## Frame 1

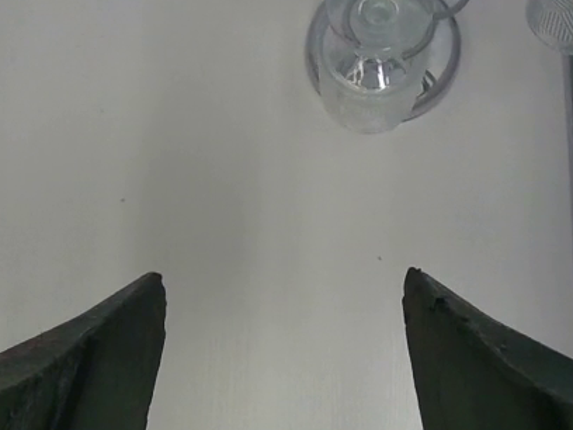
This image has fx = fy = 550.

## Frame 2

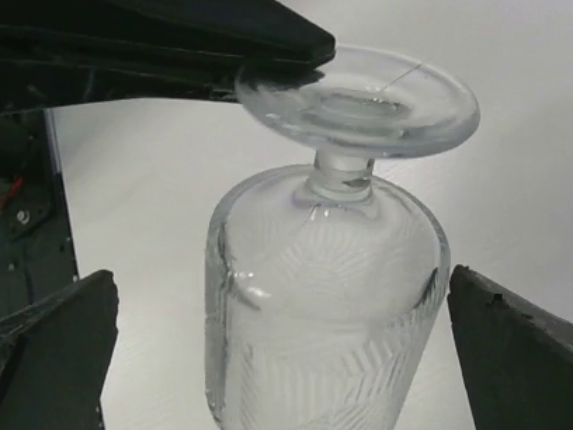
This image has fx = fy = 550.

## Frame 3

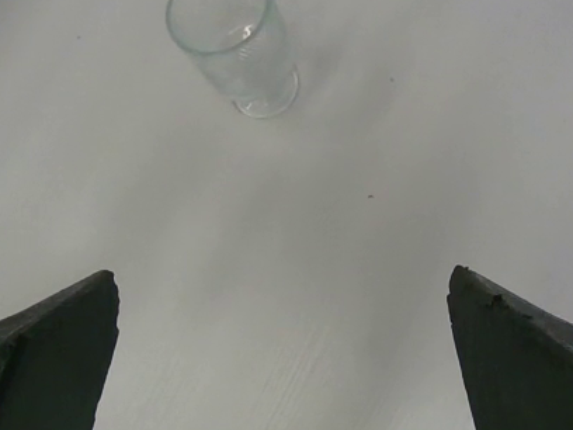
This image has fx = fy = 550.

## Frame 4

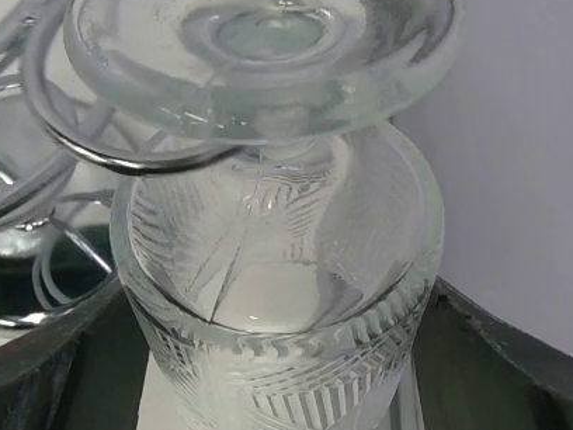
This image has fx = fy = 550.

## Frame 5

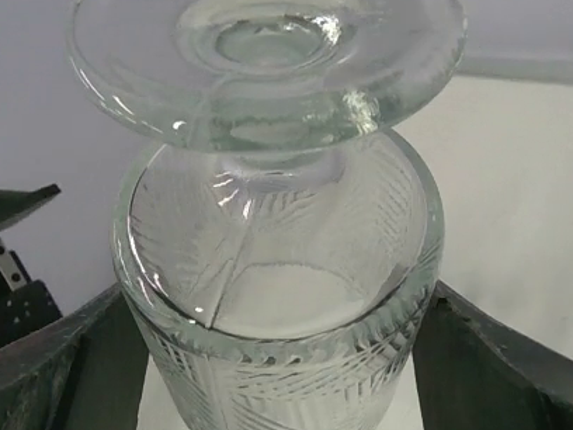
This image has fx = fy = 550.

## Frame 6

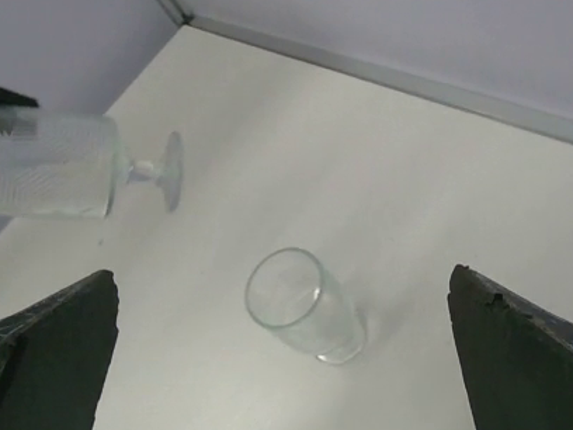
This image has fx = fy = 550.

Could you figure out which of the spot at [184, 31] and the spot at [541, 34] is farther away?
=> the spot at [184, 31]
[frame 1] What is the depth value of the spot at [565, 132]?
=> around 50.0 centimeters
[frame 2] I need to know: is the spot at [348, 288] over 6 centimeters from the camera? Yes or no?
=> yes
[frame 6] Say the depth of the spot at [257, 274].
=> around 44.3 centimeters
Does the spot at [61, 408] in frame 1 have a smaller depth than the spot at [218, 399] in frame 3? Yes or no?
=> yes
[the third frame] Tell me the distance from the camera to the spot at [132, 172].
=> around 44.8 centimeters
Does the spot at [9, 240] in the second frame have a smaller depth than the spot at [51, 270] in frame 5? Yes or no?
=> yes
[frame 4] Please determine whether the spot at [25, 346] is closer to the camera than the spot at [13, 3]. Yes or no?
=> yes
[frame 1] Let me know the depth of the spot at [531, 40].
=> around 51.8 centimeters
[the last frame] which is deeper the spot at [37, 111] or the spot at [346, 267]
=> the spot at [346, 267]
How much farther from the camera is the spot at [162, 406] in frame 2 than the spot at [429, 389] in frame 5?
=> 31.3 centimeters
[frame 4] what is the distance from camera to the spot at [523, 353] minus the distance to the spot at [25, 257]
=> around -22.7 centimeters
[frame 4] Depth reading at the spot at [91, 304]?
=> around 11.6 centimeters
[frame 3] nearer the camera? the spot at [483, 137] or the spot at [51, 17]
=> the spot at [483, 137]
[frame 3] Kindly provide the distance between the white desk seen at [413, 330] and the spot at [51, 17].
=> around 41.9 centimeters
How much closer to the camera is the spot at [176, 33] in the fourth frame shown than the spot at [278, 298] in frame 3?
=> 30.0 centimeters
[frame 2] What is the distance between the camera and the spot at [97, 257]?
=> around 51.8 centimeters
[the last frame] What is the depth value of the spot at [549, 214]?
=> around 47.4 centimeters
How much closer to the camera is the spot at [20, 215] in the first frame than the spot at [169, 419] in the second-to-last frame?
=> 19.3 centimeters
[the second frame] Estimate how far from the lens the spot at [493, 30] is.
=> around 38.0 centimeters
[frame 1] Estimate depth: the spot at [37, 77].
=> around 55.8 centimeters
